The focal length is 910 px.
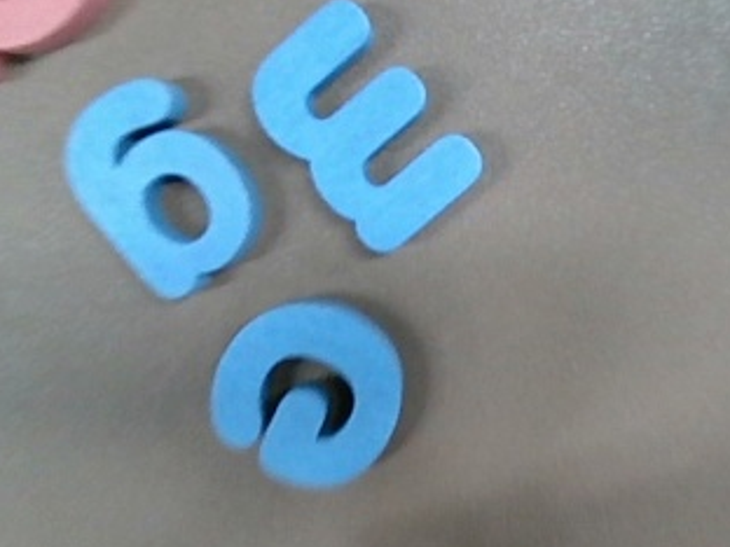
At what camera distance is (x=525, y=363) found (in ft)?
0.513

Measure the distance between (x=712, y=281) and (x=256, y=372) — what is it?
0.260ft

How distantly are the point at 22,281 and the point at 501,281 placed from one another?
8.3 cm

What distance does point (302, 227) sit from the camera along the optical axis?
0.158m

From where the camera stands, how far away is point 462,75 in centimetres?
15.2

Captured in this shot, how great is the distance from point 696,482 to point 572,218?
2.09 inches

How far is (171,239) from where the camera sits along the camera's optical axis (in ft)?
0.504

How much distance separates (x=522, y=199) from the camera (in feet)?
0.503

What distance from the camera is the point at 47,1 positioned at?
0.494ft

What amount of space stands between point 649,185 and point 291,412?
0.235ft

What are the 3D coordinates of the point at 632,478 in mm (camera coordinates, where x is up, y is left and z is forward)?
(-37, -48, 156)

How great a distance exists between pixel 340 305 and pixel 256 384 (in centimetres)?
2.0

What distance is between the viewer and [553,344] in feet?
0.510

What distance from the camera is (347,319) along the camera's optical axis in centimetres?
15.0

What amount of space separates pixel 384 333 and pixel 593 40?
0.197 feet

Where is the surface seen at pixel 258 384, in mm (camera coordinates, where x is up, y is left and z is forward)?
(-19, 17, 154)

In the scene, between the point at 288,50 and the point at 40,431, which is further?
the point at 40,431

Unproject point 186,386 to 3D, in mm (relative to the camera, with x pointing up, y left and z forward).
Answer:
(-20, 31, 164)

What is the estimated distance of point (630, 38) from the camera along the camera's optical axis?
14.8 centimetres
